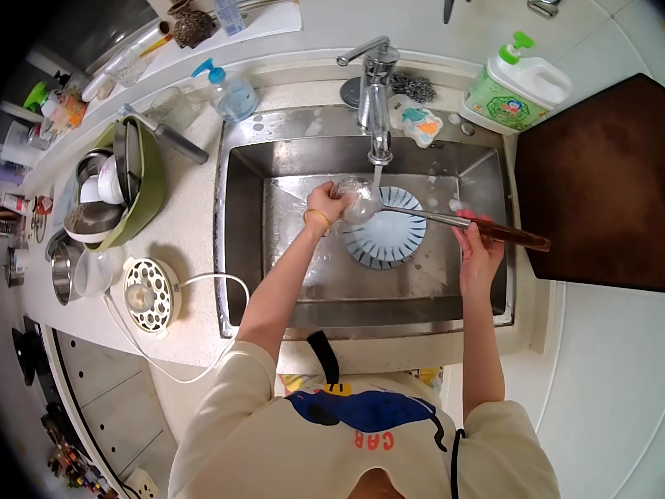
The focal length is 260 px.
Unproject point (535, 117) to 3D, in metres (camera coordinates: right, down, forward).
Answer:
(0.373, -0.265, 0.324)

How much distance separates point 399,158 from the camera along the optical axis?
80.2 cm

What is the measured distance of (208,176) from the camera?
47.2 centimetres

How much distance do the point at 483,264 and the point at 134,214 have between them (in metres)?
0.71

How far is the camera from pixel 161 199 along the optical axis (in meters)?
0.47

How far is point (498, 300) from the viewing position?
442 mm

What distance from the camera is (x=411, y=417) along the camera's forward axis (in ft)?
0.78

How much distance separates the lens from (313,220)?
43.5 centimetres

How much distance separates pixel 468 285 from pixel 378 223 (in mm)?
308

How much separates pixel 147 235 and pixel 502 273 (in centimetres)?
78.0

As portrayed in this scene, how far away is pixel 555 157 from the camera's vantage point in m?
0.30

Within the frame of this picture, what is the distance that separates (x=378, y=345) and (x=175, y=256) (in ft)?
1.47

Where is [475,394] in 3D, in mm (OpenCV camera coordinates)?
(227, 233, 318)

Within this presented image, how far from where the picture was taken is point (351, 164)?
0.69 meters

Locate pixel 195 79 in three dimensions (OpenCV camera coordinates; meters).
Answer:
(-0.331, -0.400, 0.442)

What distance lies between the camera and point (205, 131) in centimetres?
48.0
